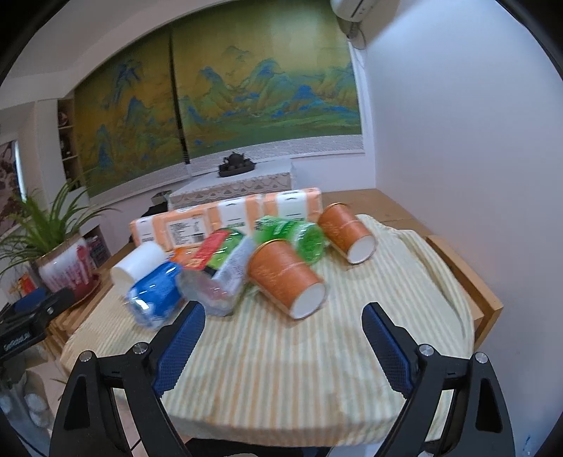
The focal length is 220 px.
Question: If I drag the orange paper cup at (276,269) straight away from the white paper cup at (135,265), which way does it move in the image, left or right?
[A] right [B] left
Answer: A

Question: Dragging a cursor across the photo from the left edge to the right edge, which would it pass first, the white paper cup at (135,265) or the orange paper cup at (276,269)?
[A] the white paper cup [B] the orange paper cup
Answer: A

